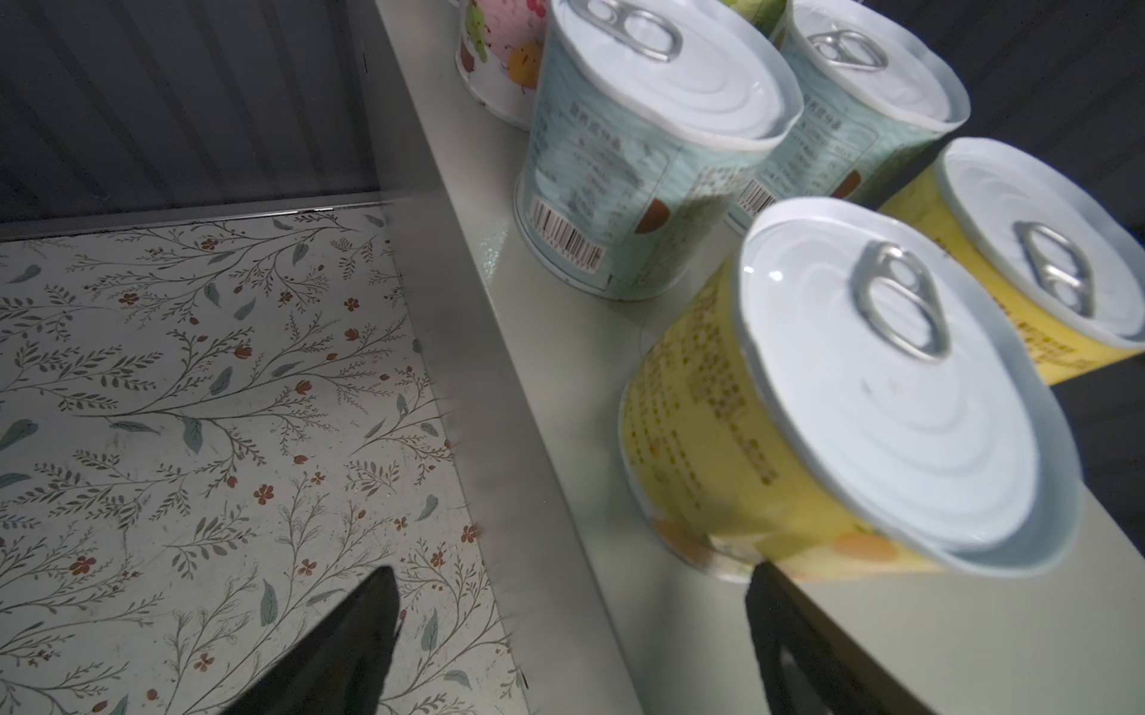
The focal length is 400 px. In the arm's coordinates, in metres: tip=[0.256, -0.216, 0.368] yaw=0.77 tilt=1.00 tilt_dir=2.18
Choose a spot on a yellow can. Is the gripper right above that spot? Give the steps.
Yellow can: pixel (1020, 224)
Going straight down, the gripper lands at: (481, 601)
Offset right in the picture ~ 0.122 m
Offset up in the picture ~ 0.085 m
Picture right, in the arm's axes = (cos(yaw), sin(yaw)) = (cos(0.77), sin(0.77)) = (0.718, 0.696)
Picture up, in the arm's axes = (-sin(yaw), cos(yaw)) = (-0.696, 0.718)
Move = offset right * picture right + offset up * picture up = 0.122 * (0.718, 0.696) + 0.085 * (-0.696, 0.718) = (0.028, 0.146) m
New position = tip + move = (0.256, -0.216) + (0.028, 0.146) = (0.284, -0.070) m
Length of the move = sqrt(0.028**2 + 0.146**2) = 0.149 m
Lined up (within 0.02 m)? 0.149 >= 0.02, so no
